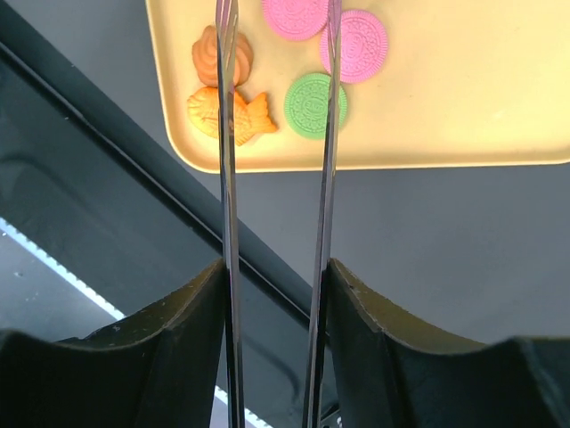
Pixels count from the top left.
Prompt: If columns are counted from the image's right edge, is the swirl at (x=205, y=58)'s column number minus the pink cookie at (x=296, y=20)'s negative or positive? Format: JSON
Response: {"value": "positive"}

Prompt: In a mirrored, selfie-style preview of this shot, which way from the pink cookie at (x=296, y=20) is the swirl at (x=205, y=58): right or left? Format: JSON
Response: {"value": "right"}

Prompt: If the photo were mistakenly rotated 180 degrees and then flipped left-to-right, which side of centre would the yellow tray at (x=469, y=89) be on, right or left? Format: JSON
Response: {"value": "right"}

